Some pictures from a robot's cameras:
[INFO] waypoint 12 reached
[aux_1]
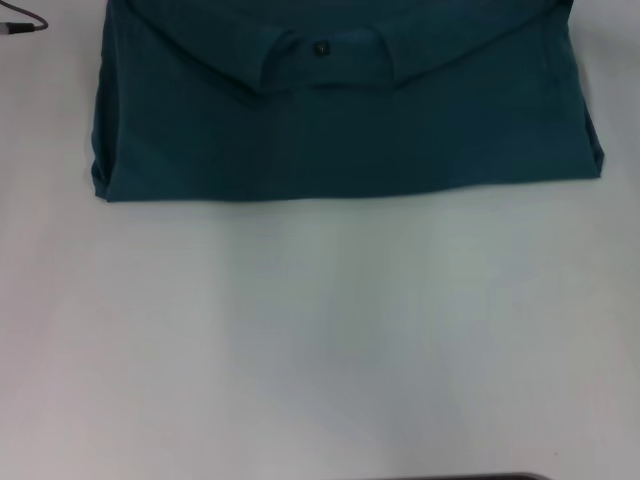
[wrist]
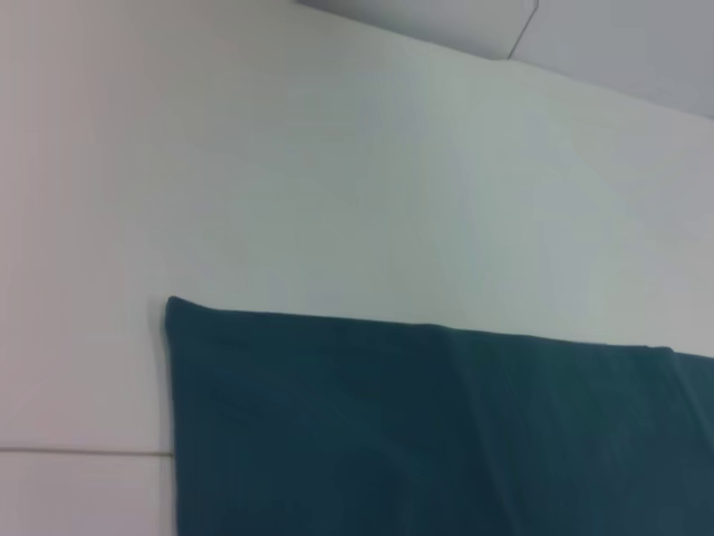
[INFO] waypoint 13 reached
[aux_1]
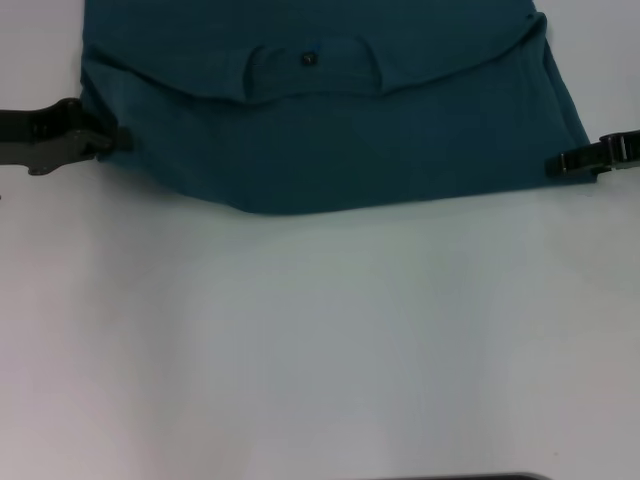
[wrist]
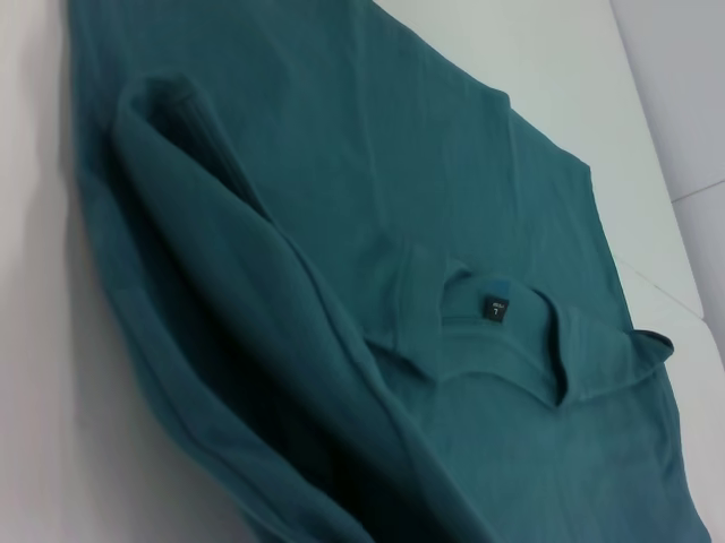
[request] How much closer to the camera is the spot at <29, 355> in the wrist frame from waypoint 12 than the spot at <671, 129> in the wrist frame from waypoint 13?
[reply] 0.680 m
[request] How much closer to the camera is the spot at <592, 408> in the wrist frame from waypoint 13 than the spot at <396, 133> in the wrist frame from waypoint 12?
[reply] 0.136 m
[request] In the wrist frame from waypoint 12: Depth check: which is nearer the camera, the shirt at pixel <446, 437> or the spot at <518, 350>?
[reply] the shirt at pixel <446, 437>
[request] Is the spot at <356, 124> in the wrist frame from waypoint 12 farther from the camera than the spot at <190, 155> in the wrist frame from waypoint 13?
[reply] yes
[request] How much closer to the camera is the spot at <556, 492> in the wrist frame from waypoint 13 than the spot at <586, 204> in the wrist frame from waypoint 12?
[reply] 0.253 m
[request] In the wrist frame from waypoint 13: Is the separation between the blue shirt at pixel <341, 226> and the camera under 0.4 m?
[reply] yes
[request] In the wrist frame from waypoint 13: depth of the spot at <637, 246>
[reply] 0.753 m
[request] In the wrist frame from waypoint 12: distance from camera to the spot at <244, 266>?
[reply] 0.426 m
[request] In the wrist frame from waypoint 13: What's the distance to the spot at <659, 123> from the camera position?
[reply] 1.022 m
